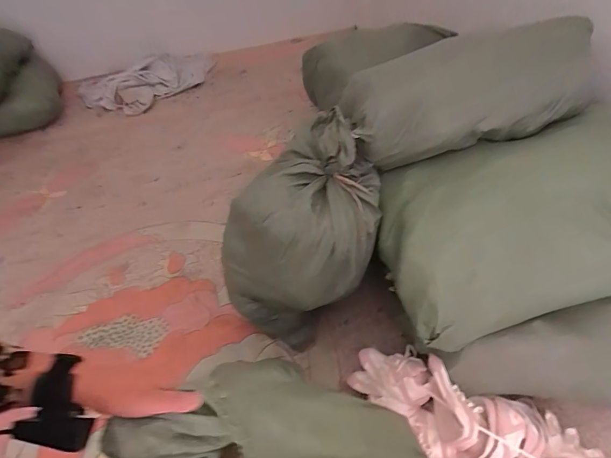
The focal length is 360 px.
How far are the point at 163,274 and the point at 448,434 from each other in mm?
1231

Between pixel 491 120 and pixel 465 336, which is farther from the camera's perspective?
pixel 491 120

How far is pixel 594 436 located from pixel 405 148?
1.023 m

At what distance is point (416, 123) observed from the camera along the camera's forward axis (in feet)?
3.432

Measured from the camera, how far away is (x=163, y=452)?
0.401 m

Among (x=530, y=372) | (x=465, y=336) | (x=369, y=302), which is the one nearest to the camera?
(x=465, y=336)

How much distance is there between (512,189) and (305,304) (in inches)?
25.32

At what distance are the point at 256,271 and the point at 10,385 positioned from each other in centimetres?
71.9

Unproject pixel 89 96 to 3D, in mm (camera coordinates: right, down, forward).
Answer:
(-1443, -886, 2389)

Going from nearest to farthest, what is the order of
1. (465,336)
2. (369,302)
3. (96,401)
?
(96,401)
(465,336)
(369,302)

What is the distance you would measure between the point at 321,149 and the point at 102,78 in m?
2.152

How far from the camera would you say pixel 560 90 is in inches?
40.40

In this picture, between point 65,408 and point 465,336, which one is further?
point 465,336

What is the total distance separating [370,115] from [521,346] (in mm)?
769

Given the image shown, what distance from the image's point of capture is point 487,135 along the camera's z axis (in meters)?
1.071

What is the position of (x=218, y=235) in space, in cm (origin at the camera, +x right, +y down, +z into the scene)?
(-41.2, 2.9, 168.6)

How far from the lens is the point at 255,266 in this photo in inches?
40.59

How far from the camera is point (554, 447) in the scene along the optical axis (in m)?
0.949

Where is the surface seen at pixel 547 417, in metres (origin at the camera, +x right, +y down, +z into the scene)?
(0.700, 0.545, 1.033)

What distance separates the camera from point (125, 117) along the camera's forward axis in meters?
2.309

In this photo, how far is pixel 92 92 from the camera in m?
2.413

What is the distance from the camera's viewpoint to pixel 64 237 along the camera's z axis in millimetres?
1760

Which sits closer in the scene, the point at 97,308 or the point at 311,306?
the point at 311,306
